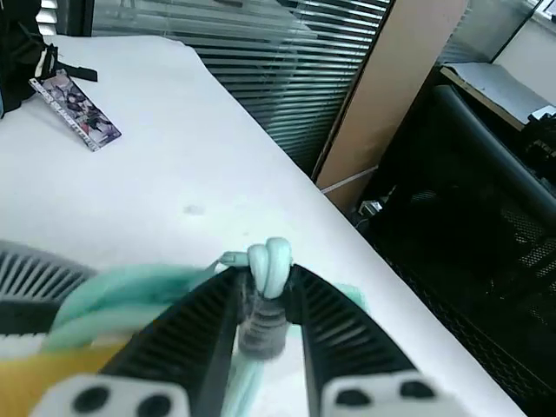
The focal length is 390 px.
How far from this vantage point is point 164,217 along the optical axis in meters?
0.467

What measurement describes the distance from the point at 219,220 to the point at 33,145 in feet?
0.756

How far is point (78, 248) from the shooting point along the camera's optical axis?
1.288ft

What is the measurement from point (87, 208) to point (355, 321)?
398mm

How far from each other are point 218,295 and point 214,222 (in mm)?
383

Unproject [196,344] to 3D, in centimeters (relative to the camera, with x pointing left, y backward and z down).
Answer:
(1.8, -9.4, 3.4)

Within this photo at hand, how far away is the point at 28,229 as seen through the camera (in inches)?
15.13

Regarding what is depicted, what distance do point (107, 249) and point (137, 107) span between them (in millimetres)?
270

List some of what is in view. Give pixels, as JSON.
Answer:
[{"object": "flat patterned strip", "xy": [76, 106]}]

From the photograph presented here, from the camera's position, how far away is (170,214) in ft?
1.560

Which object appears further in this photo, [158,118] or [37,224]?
[158,118]

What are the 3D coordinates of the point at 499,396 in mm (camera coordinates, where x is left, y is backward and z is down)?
(-274, -479, 236)

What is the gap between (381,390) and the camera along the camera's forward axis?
8.0 cm

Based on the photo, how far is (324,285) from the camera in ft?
0.400

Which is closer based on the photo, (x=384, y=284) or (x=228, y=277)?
(x=228, y=277)

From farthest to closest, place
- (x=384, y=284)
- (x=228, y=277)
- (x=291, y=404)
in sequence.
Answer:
(x=384, y=284)
(x=291, y=404)
(x=228, y=277)

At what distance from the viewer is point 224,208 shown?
51.9cm

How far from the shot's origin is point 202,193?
20.58 inches
